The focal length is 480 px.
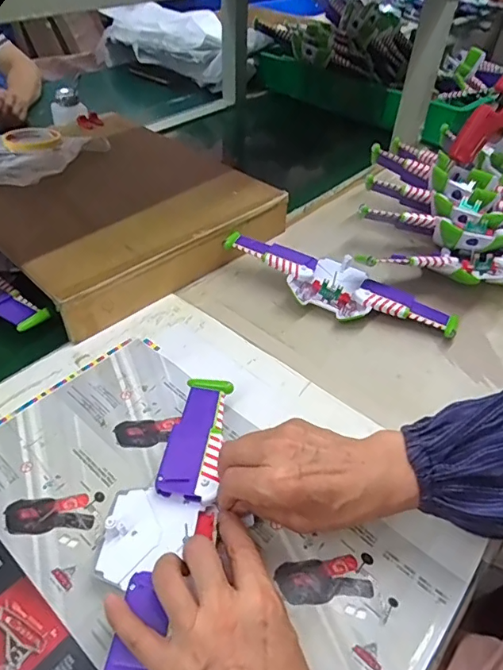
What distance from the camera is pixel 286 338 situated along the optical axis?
0.545m

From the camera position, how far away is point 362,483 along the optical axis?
337mm

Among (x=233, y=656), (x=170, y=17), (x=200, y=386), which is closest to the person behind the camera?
(x=233, y=656)

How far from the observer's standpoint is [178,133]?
114.6 centimetres

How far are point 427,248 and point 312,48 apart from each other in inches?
23.26

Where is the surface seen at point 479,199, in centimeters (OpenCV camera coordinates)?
(29.7, -17.7, 62.4)

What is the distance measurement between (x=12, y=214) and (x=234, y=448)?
1.425 ft

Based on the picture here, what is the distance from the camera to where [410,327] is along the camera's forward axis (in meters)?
0.556

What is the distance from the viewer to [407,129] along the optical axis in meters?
0.910

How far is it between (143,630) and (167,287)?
1.265ft

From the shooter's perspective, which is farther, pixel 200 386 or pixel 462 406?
pixel 200 386

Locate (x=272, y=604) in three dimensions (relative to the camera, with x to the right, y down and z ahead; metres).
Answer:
(0.013, 0.162, 0.294)

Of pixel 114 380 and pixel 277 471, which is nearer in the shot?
pixel 277 471

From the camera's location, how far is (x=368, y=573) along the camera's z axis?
0.369m

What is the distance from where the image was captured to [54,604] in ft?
1.123

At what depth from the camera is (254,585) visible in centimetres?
30.0

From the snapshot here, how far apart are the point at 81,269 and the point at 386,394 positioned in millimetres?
351

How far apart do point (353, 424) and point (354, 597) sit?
6.06 inches

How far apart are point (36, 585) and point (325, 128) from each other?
103.4cm

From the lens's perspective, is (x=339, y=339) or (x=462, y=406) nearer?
(x=462, y=406)

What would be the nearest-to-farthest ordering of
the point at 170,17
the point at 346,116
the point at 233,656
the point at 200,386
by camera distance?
1. the point at 233,656
2. the point at 200,386
3. the point at 346,116
4. the point at 170,17

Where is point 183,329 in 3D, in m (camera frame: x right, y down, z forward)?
(-0.078, -0.006, 0.548)

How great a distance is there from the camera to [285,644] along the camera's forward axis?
28.3 cm
